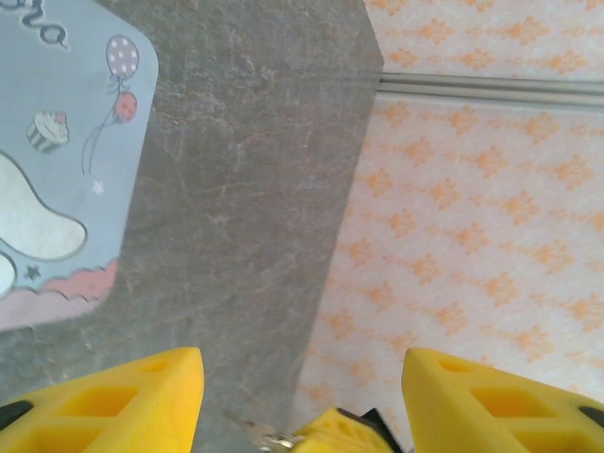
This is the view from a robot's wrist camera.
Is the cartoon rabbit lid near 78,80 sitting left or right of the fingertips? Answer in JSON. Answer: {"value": "left"}
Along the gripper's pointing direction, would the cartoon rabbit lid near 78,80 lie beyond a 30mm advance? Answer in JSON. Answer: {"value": true}
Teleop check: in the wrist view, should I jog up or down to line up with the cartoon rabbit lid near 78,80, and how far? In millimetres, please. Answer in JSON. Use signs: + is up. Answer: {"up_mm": 61}
